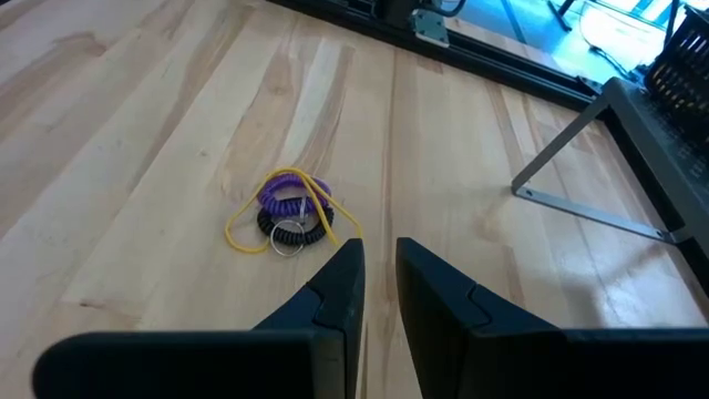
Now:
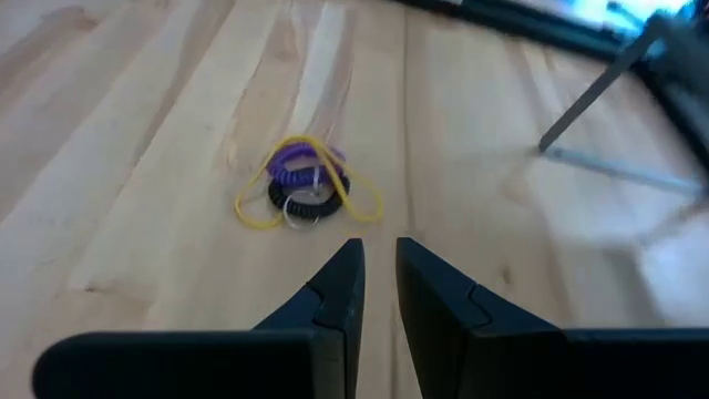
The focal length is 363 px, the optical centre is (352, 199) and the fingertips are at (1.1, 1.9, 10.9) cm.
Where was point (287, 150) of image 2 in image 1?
[277, 180]
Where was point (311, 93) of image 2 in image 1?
[304, 126]
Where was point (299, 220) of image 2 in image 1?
[284, 247]
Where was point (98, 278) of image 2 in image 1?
[91, 294]
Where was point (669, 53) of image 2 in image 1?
[622, 115]
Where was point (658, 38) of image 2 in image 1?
[614, 100]
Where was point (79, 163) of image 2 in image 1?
[79, 184]
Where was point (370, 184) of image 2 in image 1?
[352, 216]
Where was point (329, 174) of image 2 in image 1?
[315, 205]
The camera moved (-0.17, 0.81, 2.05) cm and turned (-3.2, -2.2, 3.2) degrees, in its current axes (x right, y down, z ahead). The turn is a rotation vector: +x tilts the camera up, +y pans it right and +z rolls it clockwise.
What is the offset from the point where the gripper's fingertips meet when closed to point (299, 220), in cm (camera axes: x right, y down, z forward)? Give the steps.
Same point in image 1: (284, 247)
Lens distortion: small
Corrected for the turn = (284, 247) rotated by (3.2, 2.2, -3.2) degrees = (301, 230)
Parallax in y = 230 - 220 = 10 px
Pixels from centre = 230 - 199 = 31 px
Depth = (focal length * move down - pixels from centre * move ahead) / parallax = (363 * 0.81 - 31 * 2.05) / 10 = (294.03 - 63.55) / 10 = 230.48 / 10 = 23.0 cm
Right of the camera = (x - centre x) * depth / focal length = (299 - 352) * 23.0 / 363 = -3.4 cm
Down from the camera = (y - centre y) * depth / focal length = (220 - 199) * 23.0 / 363 = 1.3 cm
From the fingertips = (right, down, depth) - fingertips = (-3.4, 1.3, 23.0) - (1.1, 1.9, 10.9) = (-4.5, -0.6, 12.1) cm
Between the fingers? no
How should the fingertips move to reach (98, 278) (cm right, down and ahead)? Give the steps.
Same point in image 1: (91, 294)
Lens distortion: small
Corrected for the turn = (91, 294) rotated by (3.2, 2.2, -3.2) degrees = (120, 284)
Parallax in x = 120 - 98 = 22 px
Pixels from centre = 120 - 352 = -232 px
Depth = (focal length * move right - pixels from centre * move ahead) / parallax = (363 * (-0.17) - (-232) * 2.05) / 22 = (-61.71 - (-475.6)) / 22 = 413.89 / 22 = 18.8 cm
Right of the camera ~ -13.4 cm
Down from the camera ~ 4.2 cm
From the fingertips = (right, down, depth) - fingertips = (-13.4, 4.2, 18.8) - (1.1, 1.9, 10.9) = (-14.5, 2.3, 7.9) cm
Between the fingers? no
